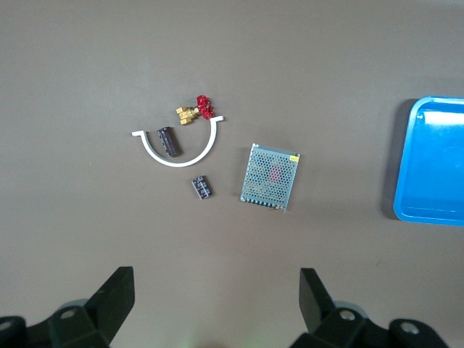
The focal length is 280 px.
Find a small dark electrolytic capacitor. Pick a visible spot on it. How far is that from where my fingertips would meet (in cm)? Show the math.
Where the fingertips would meet: pixel (216, 283), depth ≈ 16.4 cm
Small dark electrolytic capacitor: pixel (164, 133), depth ≈ 59.7 cm
Ahead = object depth - fingertip depth = 59.7 - 16.4 = 43.3 cm
Right of the fingertips ≈ -13.7 cm
Down from the fingertips ≈ -15.4 cm
Distance = √(ahead² + right² + down²) = √(43.3² + (-13.7)² + (-15.4)²) = 48.0 cm
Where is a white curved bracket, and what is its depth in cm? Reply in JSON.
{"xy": [218, 119], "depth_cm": 58.8}
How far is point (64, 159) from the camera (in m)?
0.639
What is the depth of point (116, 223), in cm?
66.0
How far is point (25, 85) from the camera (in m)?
0.614
